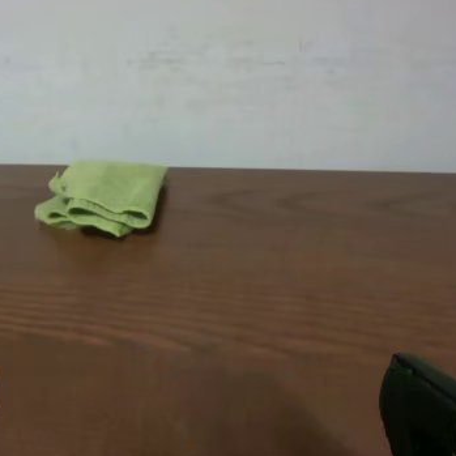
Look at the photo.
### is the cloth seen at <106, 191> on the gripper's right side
no

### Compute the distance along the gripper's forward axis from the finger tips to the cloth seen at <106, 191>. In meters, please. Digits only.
0.374

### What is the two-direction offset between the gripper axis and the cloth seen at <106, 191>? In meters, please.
left by 0.087, down by 0.103

